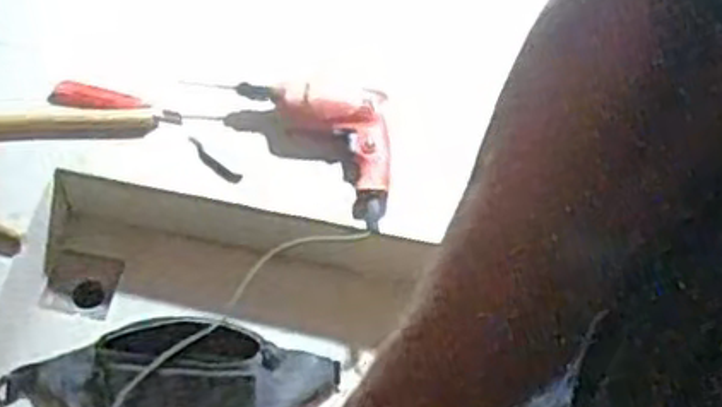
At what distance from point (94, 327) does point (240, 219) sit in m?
0.256

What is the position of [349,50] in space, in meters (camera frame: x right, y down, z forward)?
(-0.024, -0.328, 2.255)

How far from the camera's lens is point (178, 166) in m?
1.475

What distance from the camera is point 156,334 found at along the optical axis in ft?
4.557

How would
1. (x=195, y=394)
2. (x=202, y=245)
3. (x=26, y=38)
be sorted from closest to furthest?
(x=195, y=394) → (x=202, y=245) → (x=26, y=38)

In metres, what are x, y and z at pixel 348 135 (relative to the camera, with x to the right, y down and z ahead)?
(-0.018, -0.094, 1.470)

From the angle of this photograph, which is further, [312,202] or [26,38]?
[26,38]

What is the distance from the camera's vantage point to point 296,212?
146.9 centimetres

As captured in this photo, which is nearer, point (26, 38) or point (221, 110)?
point (221, 110)

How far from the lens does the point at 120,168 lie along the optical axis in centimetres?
146.7

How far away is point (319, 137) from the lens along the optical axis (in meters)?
1.478

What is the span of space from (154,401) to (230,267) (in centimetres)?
24.9

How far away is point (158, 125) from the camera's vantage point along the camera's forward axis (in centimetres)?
148.9

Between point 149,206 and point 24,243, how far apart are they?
0.571ft

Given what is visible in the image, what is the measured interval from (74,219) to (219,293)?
0.784ft

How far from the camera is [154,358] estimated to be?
1379 millimetres

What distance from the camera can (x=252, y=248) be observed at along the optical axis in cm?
152.5

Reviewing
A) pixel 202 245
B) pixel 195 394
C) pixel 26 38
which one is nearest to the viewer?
pixel 195 394

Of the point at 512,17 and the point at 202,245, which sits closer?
the point at 202,245

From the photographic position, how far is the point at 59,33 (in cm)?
196.9

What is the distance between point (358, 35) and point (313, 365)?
986 mm

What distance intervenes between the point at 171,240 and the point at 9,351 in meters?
0.266

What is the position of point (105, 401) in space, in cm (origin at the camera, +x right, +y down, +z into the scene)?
(-33.2, 25.6, 136.5)
